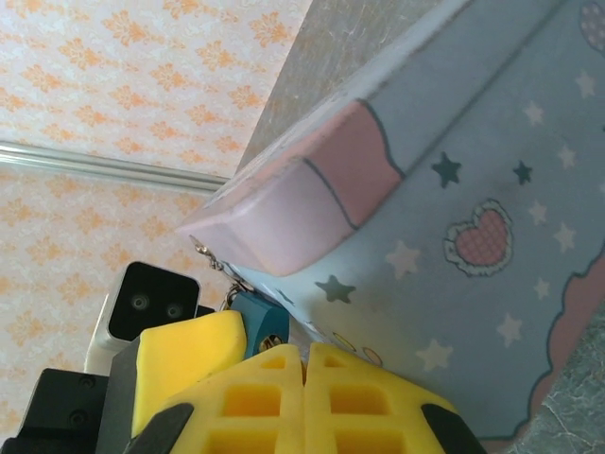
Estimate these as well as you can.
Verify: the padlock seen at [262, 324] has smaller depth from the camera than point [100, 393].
yes
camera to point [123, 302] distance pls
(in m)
Maybe 0.178 m.
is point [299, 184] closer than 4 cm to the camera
no
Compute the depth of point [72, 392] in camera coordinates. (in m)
It's roughly 0.142 m from the lens.
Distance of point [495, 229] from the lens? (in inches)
That's 3.3 in.
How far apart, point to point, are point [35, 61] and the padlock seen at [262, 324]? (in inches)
Somewhere around 25.8 in.
